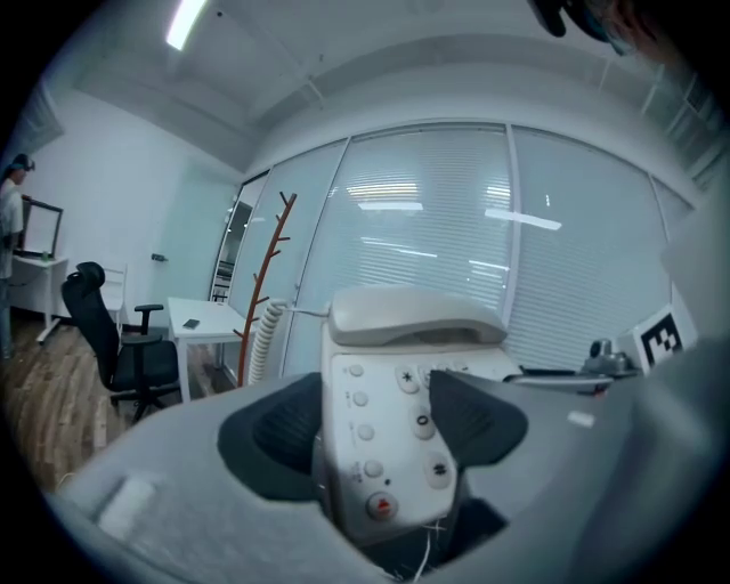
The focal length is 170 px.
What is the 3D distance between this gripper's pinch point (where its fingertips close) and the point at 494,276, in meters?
0.738

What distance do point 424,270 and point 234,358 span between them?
188.3 cm

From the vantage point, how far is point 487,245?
25.62 inches

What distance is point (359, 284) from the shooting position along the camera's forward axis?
88.7 cm

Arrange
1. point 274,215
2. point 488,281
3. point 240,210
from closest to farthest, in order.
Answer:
point 488,281 → point 274,215 → point 240,210

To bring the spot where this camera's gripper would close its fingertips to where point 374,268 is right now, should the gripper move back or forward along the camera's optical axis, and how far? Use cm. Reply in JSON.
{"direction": "forward", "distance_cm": 75.1}

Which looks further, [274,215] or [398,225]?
[274,215]

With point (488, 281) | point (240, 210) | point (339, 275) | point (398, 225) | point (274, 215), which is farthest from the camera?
point (240, 210)

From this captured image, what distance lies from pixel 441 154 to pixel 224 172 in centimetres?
276.6

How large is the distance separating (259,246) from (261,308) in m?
0.568

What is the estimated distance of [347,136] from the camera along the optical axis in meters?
1.078

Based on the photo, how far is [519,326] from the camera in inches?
22.10

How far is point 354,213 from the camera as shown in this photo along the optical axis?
96.7 cm

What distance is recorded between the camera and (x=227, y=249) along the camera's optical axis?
85.30 inches

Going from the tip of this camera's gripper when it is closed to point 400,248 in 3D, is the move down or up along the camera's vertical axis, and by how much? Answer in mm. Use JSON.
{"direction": "up", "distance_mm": 261}

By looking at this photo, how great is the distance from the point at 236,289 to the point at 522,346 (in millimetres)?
2164

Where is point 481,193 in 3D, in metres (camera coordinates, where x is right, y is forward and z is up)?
(0.543, 0.677, 0.468)

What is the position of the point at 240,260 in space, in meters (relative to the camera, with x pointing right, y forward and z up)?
(-1.324, 1.521, 0.309)

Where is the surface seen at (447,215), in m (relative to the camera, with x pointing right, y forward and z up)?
(0.374, 0.740, 0.360)

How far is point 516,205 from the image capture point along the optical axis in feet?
1.974

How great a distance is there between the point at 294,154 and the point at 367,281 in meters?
1.576

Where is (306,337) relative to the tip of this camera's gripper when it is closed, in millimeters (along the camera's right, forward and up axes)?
(-387, 880, -229)

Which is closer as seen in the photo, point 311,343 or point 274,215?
point 311,343

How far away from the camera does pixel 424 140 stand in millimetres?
839

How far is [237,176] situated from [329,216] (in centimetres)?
223.0

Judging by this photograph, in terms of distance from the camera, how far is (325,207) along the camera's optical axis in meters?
1.073

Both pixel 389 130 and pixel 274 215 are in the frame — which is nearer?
pixel 389 130
